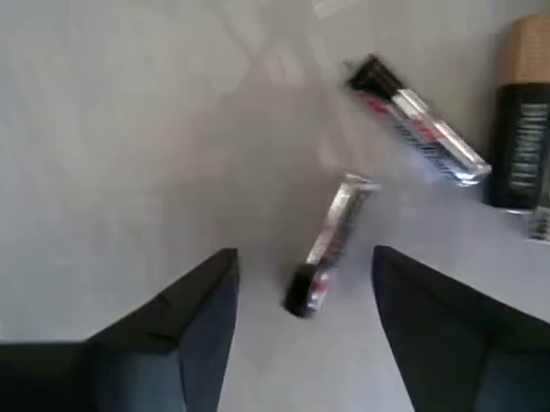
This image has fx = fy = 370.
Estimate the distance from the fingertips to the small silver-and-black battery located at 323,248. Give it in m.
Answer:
Around 0.008 meters, I'd say.
